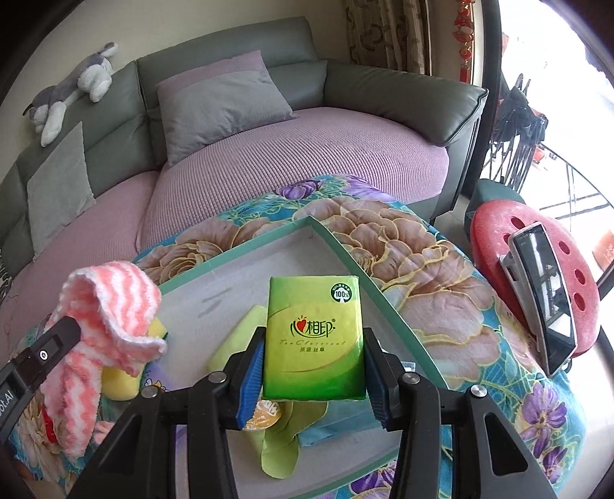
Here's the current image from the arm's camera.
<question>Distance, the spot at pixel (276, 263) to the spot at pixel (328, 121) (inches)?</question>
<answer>Roughly 20.2 inches in a straight line.</answer>
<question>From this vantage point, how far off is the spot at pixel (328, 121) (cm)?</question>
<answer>About 55.8 centimeters from the camera.</answer>
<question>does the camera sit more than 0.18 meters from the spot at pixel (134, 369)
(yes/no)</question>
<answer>no</answer>
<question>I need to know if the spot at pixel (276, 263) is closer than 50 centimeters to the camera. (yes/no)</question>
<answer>yes</answer>
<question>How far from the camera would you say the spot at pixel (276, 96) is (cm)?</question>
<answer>58.5 centimeters, roughly.</answer>
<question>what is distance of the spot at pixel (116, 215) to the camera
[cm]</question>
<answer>The depth is 43.5 centimeters.</answer>
